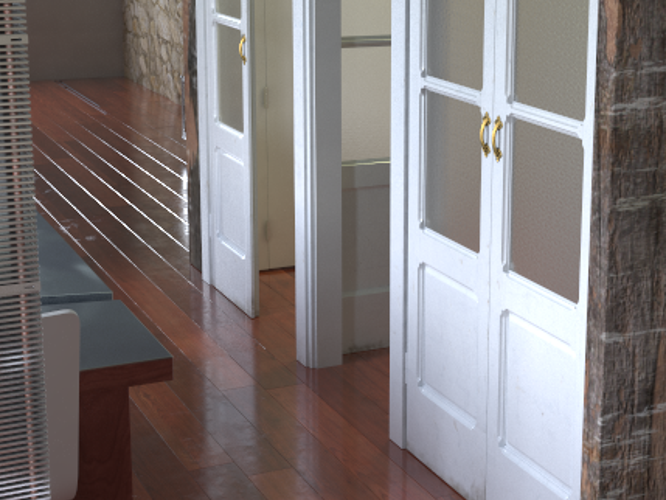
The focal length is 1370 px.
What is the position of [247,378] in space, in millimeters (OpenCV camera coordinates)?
(-295, 450, 4967)

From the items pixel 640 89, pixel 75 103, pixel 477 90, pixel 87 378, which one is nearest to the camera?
pixel 640 89

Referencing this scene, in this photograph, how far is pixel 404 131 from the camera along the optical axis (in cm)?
407

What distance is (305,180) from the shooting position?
4.88 metres

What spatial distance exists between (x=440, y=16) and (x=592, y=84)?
82cm

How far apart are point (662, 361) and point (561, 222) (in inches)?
26.2

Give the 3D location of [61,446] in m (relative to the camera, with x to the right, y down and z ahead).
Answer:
(-0.54, 0.39, 2.86)

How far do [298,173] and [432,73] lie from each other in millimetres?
1109

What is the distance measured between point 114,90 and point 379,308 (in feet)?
21.8

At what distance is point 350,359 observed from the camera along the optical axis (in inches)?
202

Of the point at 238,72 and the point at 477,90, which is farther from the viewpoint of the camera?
the point at 238,72

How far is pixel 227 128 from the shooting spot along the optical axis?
568 cm

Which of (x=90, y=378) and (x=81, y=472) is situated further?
(x=81, y=472)

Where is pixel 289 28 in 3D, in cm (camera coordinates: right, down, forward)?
(-19, -96, 601)

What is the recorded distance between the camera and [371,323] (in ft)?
17.1

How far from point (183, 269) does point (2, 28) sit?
13.7ft

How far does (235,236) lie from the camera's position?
18.8 ft

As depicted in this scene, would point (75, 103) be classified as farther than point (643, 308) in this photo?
Yes

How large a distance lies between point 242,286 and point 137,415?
1125 millimetres

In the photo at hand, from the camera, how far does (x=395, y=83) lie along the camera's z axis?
4087 mm

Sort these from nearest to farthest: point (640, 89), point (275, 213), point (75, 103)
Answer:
1. point (640, 89)
2. point (275, 213)
3. point (75, 103)

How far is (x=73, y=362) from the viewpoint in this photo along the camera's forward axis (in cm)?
278

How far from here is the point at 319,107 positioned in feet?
15.7
